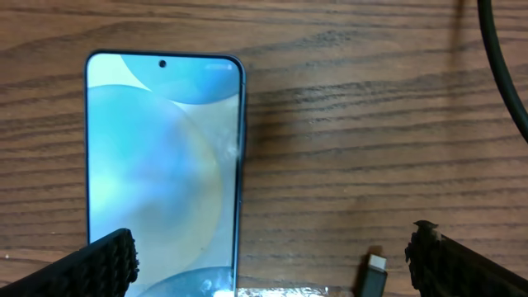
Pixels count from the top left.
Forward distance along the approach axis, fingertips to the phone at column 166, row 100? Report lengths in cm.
4.9 cm
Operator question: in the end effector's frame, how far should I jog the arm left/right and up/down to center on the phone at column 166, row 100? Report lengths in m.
0.044 m to the left / 0.038 m up
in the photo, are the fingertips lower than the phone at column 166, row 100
yes
